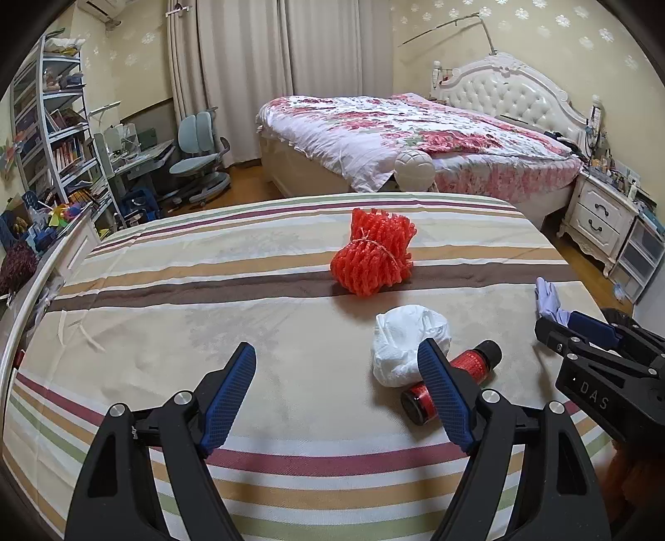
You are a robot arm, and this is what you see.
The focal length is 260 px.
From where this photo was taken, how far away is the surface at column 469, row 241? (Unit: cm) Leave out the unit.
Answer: 25.1
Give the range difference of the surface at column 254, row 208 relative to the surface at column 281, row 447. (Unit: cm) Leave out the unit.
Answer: 21.9
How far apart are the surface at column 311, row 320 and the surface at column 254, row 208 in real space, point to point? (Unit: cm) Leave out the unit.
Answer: 22.2
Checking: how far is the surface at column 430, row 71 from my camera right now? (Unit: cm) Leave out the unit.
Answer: 207.9
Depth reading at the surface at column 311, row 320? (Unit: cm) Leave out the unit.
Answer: 18.7
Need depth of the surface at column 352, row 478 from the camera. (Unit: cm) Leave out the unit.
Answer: 10.5
